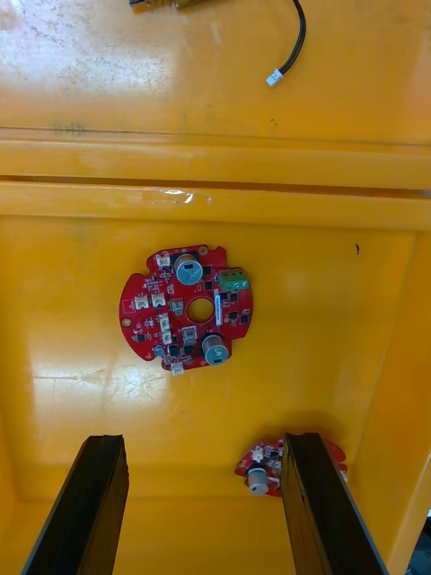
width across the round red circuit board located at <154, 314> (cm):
9.1
